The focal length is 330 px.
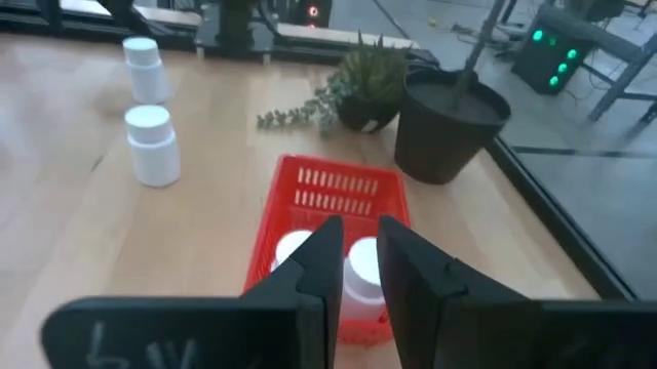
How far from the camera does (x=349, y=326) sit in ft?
0.68

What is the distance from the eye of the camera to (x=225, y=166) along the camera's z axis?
1.186 ft

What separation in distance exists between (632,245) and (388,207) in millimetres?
2033

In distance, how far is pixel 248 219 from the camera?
0.31m

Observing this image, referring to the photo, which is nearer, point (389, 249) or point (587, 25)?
point (389, 249)

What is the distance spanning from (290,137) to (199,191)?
13.7cm

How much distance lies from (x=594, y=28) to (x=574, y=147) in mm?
1305

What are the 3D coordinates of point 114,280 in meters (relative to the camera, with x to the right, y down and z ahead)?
(-0.161, 0.073, 0.249)

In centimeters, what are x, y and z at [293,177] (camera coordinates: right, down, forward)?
(-3.2, -0.6, 30.9)

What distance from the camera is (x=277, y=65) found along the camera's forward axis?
567 millimetres

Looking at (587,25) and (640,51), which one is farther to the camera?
(587,25)

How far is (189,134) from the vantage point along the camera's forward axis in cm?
39.1

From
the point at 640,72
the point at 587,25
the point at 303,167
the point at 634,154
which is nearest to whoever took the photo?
the point at 303,167

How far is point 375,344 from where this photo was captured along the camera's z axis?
245 mm

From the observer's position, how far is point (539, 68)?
3.01m

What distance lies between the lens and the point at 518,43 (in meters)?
3.58

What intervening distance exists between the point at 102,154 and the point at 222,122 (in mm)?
135

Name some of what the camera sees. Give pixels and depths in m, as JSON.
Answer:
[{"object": "basket", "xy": [334, 200], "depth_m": 0.328}]
